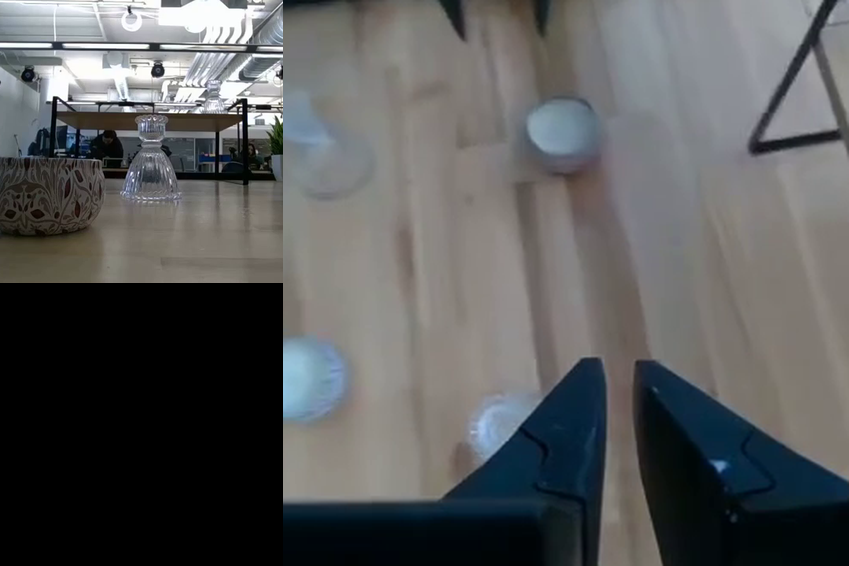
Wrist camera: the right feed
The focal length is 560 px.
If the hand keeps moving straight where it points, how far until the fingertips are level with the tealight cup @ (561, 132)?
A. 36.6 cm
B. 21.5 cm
A.

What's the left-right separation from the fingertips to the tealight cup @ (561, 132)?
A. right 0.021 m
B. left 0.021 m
B.

